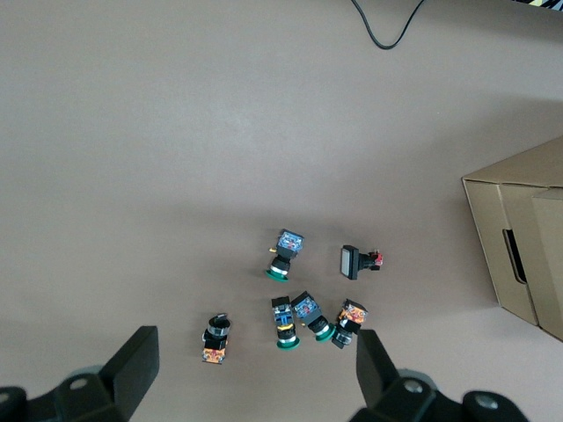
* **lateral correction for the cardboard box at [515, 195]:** right
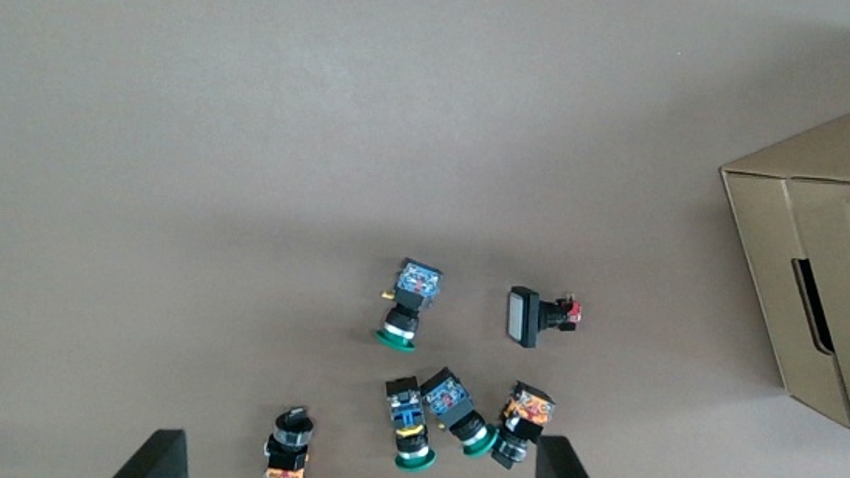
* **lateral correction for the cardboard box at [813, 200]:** right
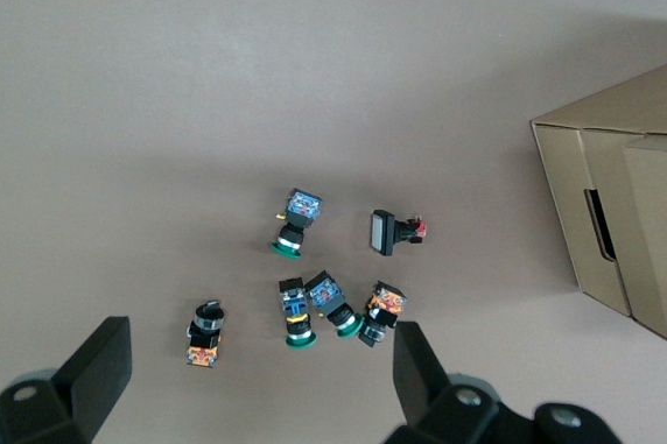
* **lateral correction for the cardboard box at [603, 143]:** right
